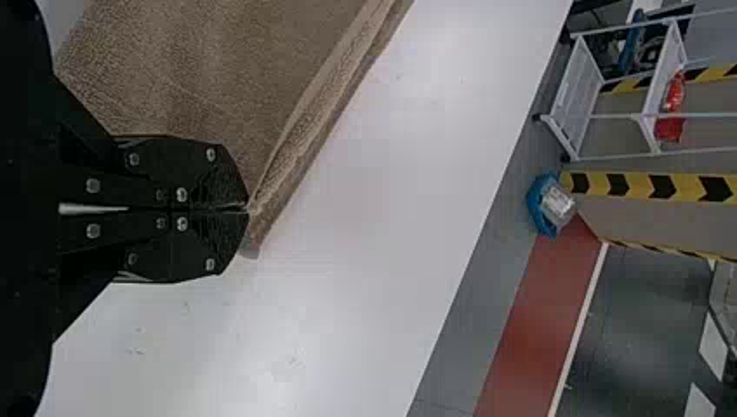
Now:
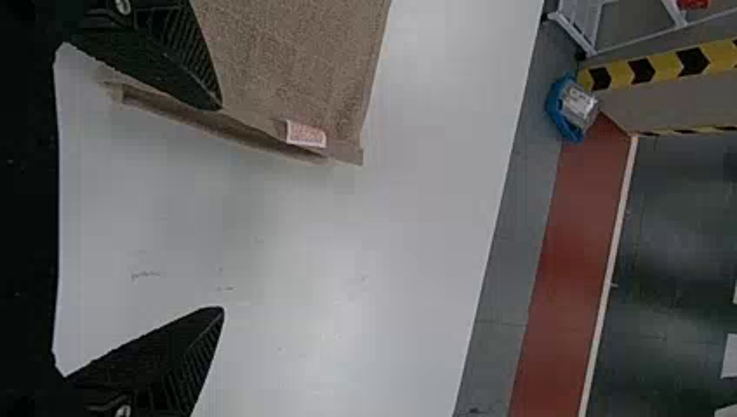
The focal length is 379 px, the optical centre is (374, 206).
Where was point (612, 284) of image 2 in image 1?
[566, 385]
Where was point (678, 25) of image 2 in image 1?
[653, 152]
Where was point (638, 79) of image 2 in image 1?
[614, 191]
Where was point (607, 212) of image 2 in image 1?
[570, 311]
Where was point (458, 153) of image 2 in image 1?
[418, 246]
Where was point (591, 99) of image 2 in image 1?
[569, 201]
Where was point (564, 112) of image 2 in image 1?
[542, 207]
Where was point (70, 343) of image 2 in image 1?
out of view
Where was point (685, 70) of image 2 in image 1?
[655, 193]
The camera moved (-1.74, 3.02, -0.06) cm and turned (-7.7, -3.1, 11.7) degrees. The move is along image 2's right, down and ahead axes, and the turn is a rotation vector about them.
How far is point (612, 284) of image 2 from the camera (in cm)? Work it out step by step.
Same point in image 1: (566, 385)
Lens distortion: small
Corrected for the turn = (566, 385) rotated by (7.7, 3.1, -11.7) degrees = (610, 288)
Disparity in y = 288 - 284 = 4 px, too small to triangulate
Depth ~ 253.0 cm
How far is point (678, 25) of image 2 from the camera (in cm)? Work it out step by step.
Same point in image 1: (653, 152)
Lens distortion: small
Corrected for the turn = (653, 152) rotated by (7.7, 3.1, -11.7) degrees = (674, 32)
Disparity in y = 32 - 25 = 7 px, too small to triangulate
Depth ~ 162.7 cm
